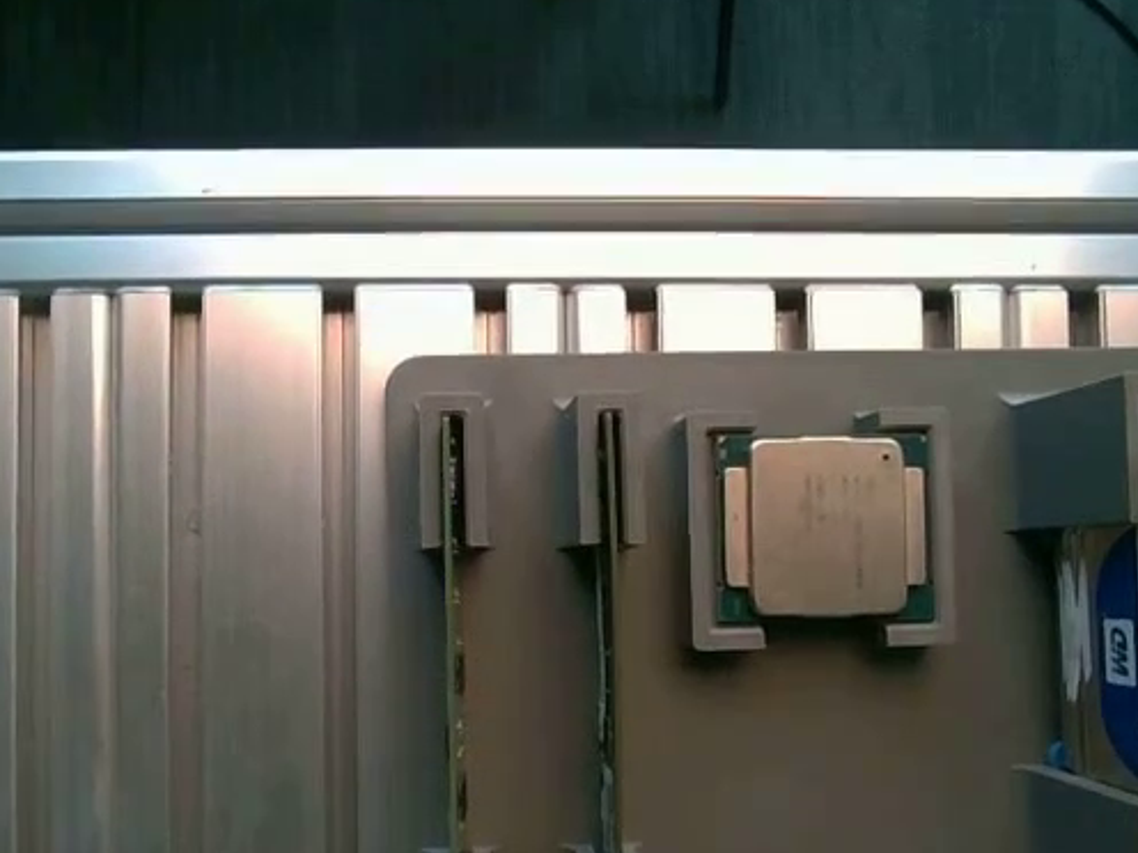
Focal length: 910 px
width of the square silver processor chip?
a) 3.9cm b) 2.1cm c) 12.5cm d) 6.9cm
a)
What's the range from the camera to the square silver processor chip?
a) 4.9cm b) 10.2cm c) 2.3cm d) 21.5cm
d)
